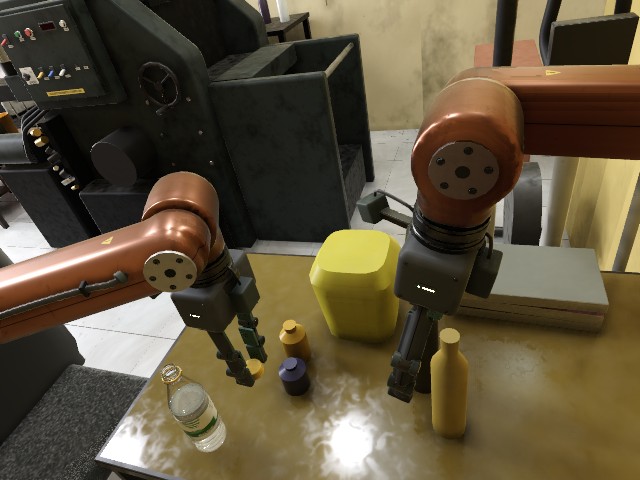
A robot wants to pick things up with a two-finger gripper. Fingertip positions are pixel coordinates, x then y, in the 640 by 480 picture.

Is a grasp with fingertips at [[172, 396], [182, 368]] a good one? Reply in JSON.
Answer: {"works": true}

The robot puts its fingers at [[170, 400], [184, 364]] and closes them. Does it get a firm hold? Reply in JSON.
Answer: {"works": true}

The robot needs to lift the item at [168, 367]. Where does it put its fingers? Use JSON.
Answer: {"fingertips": [[161, 392], [190, 372]]}

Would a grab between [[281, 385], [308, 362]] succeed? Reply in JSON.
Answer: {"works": true}

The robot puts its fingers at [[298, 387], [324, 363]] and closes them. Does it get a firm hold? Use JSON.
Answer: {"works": false, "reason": "slips"}

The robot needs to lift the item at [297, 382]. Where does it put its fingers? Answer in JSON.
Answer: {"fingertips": [[276, 381], [311, 367]]}

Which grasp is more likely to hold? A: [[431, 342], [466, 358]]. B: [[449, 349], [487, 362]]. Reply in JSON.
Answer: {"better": "A", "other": "finger_hits_object"}

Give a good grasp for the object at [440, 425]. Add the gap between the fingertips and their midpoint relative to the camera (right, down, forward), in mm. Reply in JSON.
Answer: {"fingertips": [[428, 344], [470, 358]], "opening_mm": 62, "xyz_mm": [189, 163, 613]}

